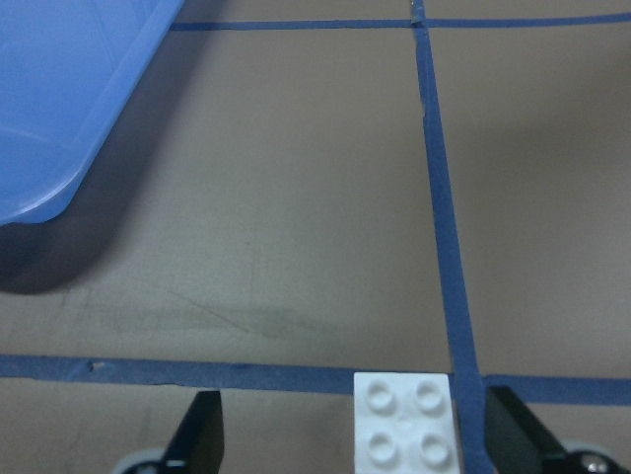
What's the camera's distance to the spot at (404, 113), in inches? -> 10.3 in
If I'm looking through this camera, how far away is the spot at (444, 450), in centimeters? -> 14.2 cm
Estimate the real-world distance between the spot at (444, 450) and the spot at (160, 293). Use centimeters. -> 13.0 cm
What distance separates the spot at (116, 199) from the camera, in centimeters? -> 23.2 cm
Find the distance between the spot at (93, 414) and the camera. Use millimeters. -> 173 mm
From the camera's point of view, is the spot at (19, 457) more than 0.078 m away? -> yes
